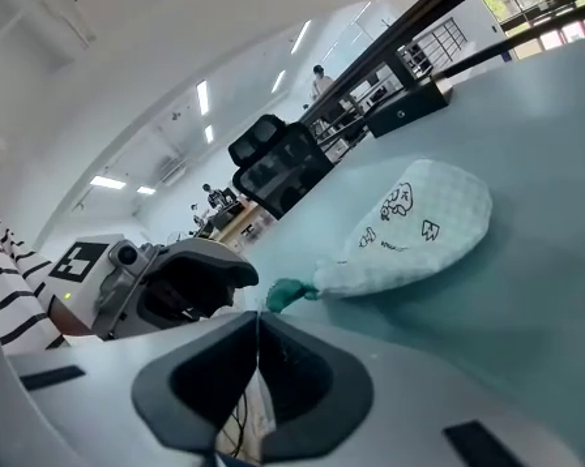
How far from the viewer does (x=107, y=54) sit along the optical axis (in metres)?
1.12

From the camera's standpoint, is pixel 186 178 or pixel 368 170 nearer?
pixel 368 170

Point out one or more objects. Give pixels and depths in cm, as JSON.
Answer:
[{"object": "pouch", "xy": [413, 226], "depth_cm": 17.1}]

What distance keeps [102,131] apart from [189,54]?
1.30m

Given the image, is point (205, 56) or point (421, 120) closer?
point (421, 120)

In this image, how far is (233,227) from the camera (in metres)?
1.47

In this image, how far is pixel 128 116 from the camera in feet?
4.51

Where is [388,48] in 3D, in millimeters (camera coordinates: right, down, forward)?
(380, -644, 519)

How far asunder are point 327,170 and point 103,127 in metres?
2.27

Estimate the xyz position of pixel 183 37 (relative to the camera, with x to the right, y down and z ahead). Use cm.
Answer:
(-117.3, -228.3, 141.2)

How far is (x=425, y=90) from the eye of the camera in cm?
37.8

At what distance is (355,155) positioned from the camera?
1.987 ft

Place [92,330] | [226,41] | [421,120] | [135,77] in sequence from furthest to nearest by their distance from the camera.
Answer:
[226,41], [135,77], [421,120], [92,330]

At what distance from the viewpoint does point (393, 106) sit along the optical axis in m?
0.46

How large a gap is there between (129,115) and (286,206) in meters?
1.94

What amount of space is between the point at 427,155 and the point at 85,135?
2.75 metres

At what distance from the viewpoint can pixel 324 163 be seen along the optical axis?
1.06 metres

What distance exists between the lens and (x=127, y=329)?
4.65 inches
